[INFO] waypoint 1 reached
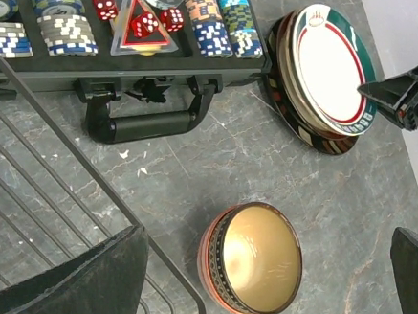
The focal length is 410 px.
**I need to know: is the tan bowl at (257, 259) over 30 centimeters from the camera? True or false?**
True.

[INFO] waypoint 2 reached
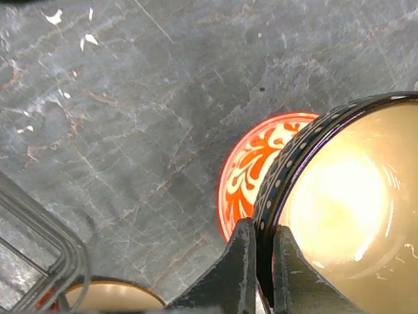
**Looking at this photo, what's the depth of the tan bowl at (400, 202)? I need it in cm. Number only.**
17.7

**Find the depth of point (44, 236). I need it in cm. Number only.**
28.4

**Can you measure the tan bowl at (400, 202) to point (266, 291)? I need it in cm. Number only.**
11.8

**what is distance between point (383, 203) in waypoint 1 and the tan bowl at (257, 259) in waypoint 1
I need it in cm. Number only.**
35.4

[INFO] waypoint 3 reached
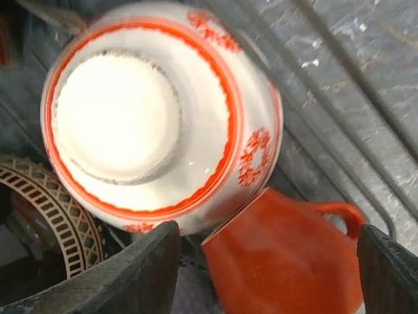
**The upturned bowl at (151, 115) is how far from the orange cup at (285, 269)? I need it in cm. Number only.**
7.4

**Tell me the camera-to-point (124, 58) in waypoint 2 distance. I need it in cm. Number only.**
30.6

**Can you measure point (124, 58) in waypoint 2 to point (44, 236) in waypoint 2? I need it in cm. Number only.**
13.0

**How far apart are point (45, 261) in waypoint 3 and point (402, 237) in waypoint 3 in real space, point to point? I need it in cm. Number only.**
18.3

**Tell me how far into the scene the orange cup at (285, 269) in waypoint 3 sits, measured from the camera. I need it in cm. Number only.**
15.0

